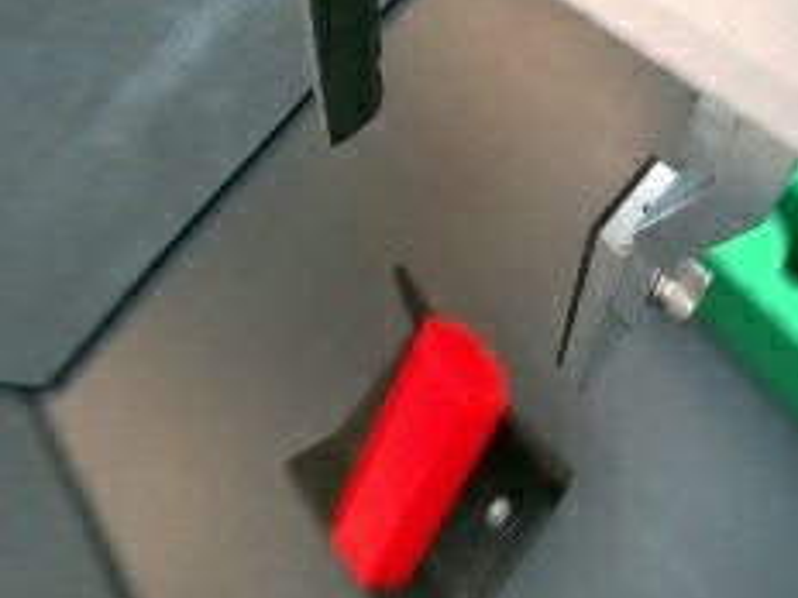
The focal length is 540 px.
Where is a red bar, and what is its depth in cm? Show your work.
Position in the image: (448, 396)
Endpoints: (374, 437), (463, 481)
Size in pixels = sqrt((463 - 374)^2 + (481 - 437)^2) = 99 px
Physical size: about 4.6 cm
Depth = focal length * physical size / size in pixels = 540 * 4.6 / 99 = 25.1 cm
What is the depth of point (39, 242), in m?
0.36
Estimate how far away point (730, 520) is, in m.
0.30
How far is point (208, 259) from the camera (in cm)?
39.1
